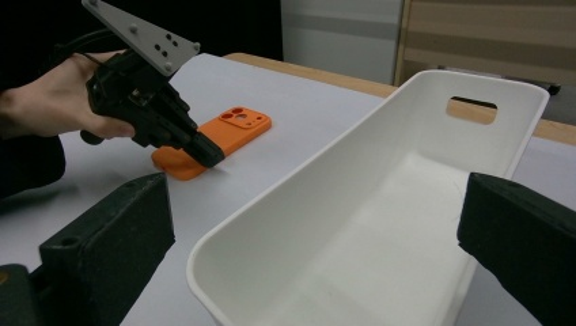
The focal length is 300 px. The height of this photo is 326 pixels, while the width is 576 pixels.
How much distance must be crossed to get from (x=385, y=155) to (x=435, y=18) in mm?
1300

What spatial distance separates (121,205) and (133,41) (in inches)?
7.84

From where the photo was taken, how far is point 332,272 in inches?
8.48

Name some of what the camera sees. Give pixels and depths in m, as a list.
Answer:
- bin (408, 136): 0.300 m
- case (231, 133): 0.375 m

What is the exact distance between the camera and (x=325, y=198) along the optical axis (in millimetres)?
206

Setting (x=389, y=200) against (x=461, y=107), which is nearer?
(x=389, y=200)

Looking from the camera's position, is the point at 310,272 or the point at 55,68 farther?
the point at 55,68

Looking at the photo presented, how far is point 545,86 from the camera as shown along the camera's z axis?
1682 millimetres

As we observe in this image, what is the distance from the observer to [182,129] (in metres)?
0.306

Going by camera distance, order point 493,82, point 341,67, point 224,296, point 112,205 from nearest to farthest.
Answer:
point 112,205 < point 224,296 < point 493,82 < point 341,67

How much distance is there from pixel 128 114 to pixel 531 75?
4.746 ft

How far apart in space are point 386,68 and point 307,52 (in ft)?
1.633

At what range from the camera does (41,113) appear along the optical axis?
0.260m

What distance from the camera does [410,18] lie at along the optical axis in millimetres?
1334

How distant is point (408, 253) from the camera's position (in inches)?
8.80

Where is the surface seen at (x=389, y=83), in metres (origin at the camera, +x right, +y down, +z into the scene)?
(0.533, -0.414, 1.544)

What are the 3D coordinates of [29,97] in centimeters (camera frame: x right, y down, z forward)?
(-22.7, -5.8, 25.8)

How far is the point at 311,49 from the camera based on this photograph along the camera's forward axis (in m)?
1.737
